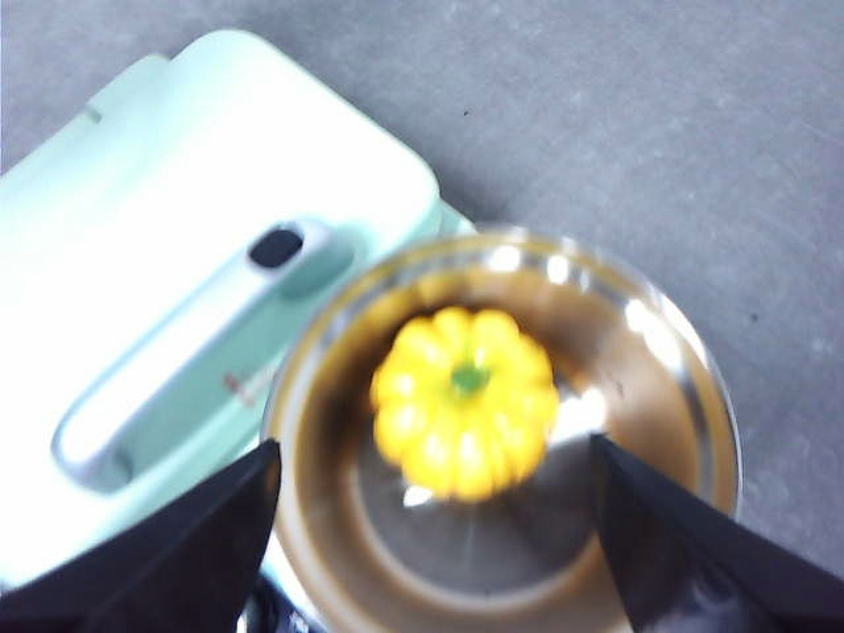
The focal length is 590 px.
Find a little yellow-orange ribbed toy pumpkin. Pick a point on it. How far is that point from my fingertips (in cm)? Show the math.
Where the fingertips would meet: pixel (437, 457), depth: about 12.3 cm
Little yellow-orange ribbed toy pumpkin: pixel (462, 402), depth: about 23.3 cm
Ahead = object depth - fingertip depth = 23.3 - 12.3 = 11.0 cm
Right of the fingertips: about 1.1 cm
Down from the fingertips: about 0.5 cm
Straight-line distance = sqrt(ahead^2 + right^2 + down^2) = sqrt(11.0^2 + 1.1^2 + 0.5^2) = 11.1 cm
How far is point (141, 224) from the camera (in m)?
0.278
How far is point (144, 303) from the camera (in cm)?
26.5
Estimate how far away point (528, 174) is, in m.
0.390
